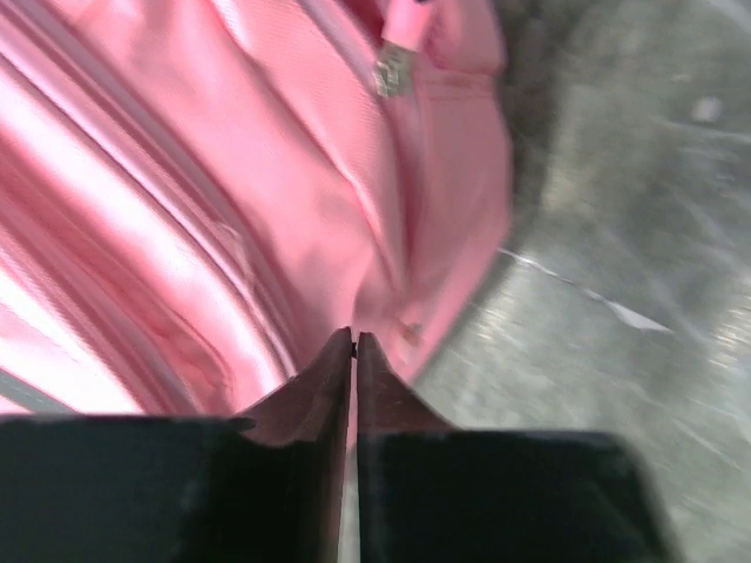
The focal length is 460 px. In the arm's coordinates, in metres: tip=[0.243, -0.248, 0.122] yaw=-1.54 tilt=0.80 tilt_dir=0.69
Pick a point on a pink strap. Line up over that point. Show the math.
Pink strap: at (407, 18)
Going straight down, the gripper lands at: (391, 319)
Offset right in the image ≈ 0.016 m
Offset up in the image ≈ 0.092 m
Image right, in the arm's axes = (cos(yaw), sin(yaw)) = (cos(-1.54), sin(-1.54)) = (0.031, -1.000)
Image up, in the arm's axes = (-sin(yaw), cos(yaw)) = (1.000, 0.031)
Move = offset right × image right + offset up × image up = 0.016 × (0.031, -1.000) + 0.092 × (1.000, 0.031) = (0.092, -0.013) m
Target = tip + move = (0.243, -0.248) + (0.092, -0.013) = (0.335, -0.261) m
Distance to move = √(0.092² + (-0.013)²) = 0.093 m
Lined up to begin with (within 0.02 m)? 0.093 ≥ 0.02, so no
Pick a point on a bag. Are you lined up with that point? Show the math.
Bag: at (220, 199)
Going straight down, the gripper lands at: (391, 319)
Offset right in the image ≈ -0.026 m
Offset up in the image ≈ 0.045 m
Image right, in the arm's axes = (cos(yaw), sin(yaw)) = (cos(-1.54), sin(-1.54)) = (0.031, -1.000)
Image up, in the arm's axes = (-sin(yaw), cos(yaw)) = (1.000, 0.031)
Move = offset right × image right + offset up × image up = -0.026 × (0.031, -1.000) + 0.045 × (1.000, 0.031) = (0.044, 0.027) m
Target = tip + move = (0.243, -0.248) + (0.044, 0.027) = (0.287, -0.221) m
Distance to move = √(0.044² + 0.027²) = 0.052 m
Lined up (within 0.02 m)? 0.052 ≥ 0.02, so no
